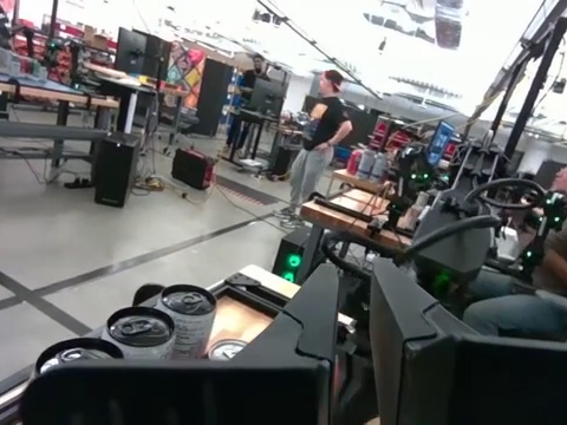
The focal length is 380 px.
Q: Looking at this photo, would you say point x=354, y=354 is nearer to the camera than the table @ x=358, y=224? Return JSON.
A: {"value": true}
Q: Looking at this photo, would you say point x=422, y=273 is nearer to the camera than point x=259, y=79? Return JSON.
A: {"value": true}
Q: Looking at this photo, would you say point x=183, y=157 is nearer to the camera than point x=212, y=357? Return JSON.
A: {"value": false}
Q: Looking at this photo, would you say point x=358, y=91 is nearer to the camera than point x=110, y=287? Return JSON.
A: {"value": false}
Q: I need the actual distance from the table @ x=358, y=224 to point x=422, y=273, not the on-screen one. (Unit: m) No need to be exact. Return JSON.
A: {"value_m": 1.4}
